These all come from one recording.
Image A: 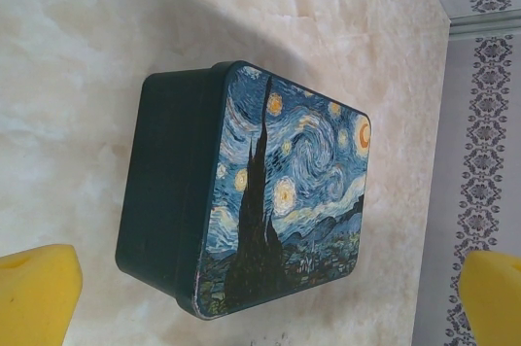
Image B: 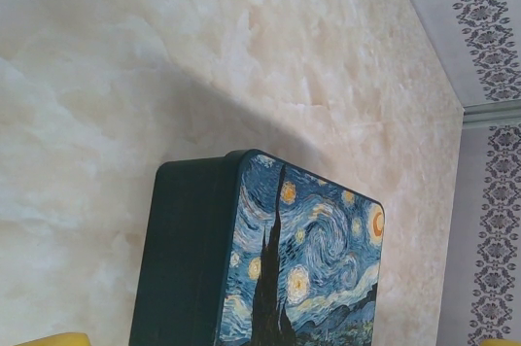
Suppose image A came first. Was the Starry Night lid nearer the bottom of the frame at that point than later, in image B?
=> no
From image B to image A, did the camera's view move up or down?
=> down
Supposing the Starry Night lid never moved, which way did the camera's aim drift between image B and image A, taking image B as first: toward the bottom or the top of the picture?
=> the bottom
